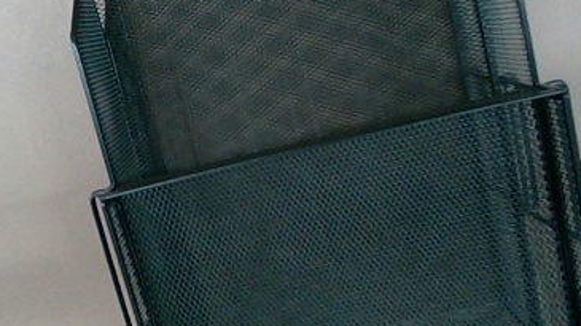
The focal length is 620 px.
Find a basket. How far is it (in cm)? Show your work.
Position in the image: (338, 145)
Endpoints: (104, 236), (574, 145)
Size in pixels = √((574 - 104)² + (236 - 145)²) = 479 px
Real size ≈ 25.6 cm
Distance = focal length · real size / size in pixels = 620 · 25.6 / 479 = 33.1 cm
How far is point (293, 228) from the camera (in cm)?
47.5
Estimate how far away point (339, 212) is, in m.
0.472
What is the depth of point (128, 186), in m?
0.330
